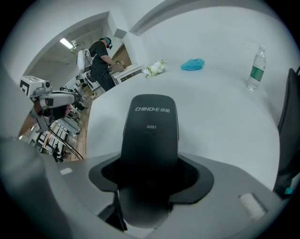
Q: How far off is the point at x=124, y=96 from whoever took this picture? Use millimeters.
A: ~379 millimeters
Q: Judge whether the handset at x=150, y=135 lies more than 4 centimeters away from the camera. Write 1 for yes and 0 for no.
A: 1
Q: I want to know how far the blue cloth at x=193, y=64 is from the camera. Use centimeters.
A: ~38.9 centimeters
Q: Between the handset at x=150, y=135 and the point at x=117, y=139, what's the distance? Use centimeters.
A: ~16.2 centimeters
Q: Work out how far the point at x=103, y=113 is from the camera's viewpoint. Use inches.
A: ~12.8 inches
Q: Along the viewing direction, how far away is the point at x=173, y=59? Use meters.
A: ~0.747 meters
